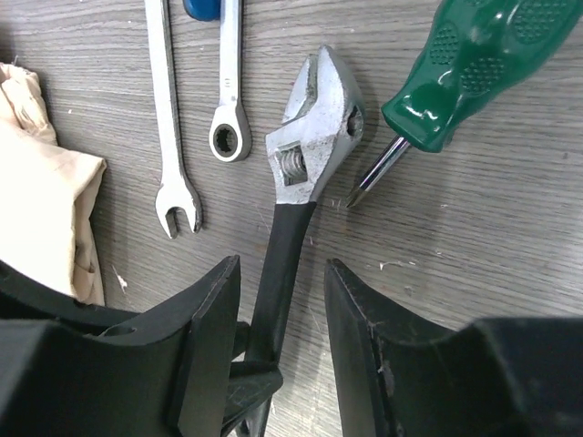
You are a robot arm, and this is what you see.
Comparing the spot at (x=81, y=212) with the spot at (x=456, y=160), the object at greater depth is the spot at (x=81, y=212).
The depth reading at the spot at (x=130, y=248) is 24.8 cm.
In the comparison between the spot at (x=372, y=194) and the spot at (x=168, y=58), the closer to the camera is the spot at (x=372, y=194).
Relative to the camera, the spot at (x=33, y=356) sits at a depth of 3.4 cm.
